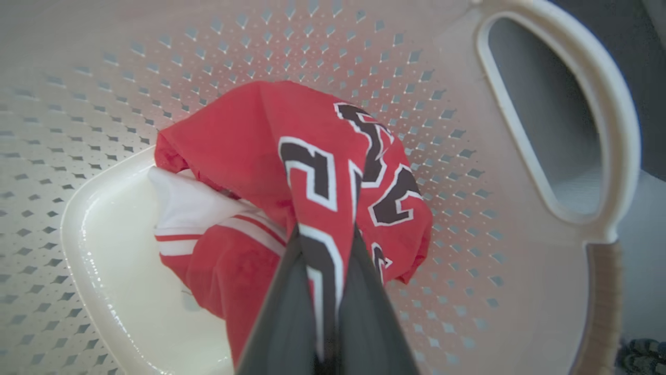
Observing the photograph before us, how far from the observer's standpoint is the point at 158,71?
131 mm

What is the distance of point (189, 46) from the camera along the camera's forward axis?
0.410 feet

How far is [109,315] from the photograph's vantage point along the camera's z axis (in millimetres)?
179

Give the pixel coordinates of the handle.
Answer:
(619, 130)

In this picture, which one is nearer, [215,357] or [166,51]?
[166,51]

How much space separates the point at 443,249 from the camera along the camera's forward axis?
18.1 cm

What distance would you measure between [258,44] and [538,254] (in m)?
0.183

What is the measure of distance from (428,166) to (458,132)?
3.6 cm

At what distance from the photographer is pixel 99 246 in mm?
186

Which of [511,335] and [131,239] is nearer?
[511,335]

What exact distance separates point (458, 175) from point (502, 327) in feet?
0.276

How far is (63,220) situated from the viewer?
17.1cm

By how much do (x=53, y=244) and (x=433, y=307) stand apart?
263 mm

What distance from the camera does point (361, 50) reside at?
153mm

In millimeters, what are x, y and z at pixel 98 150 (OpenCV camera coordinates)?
(-156, -19, 162)

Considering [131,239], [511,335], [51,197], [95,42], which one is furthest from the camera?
[131,239]

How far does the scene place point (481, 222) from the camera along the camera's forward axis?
15.0 cm

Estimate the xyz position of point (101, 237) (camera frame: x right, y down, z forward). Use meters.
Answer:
(-0.178, 0.044, 0.187)
